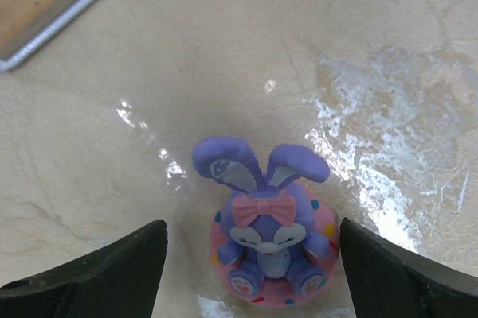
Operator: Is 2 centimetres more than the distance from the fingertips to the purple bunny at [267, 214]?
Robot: no
